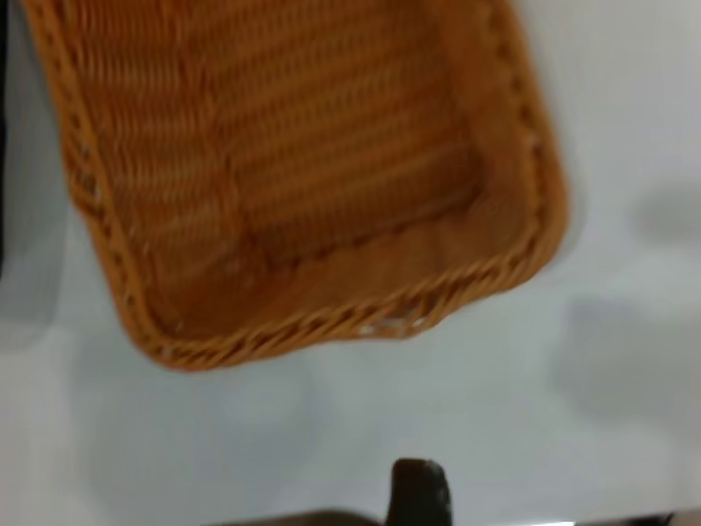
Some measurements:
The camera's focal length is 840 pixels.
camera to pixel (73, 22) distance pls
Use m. 0.376 metres
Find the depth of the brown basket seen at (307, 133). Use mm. 438 millimetres
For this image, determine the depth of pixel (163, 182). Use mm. 409 millimetres
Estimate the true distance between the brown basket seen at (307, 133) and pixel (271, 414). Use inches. 6.0 inches
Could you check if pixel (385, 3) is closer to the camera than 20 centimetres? no
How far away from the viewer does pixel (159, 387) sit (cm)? 47.2 centimetres
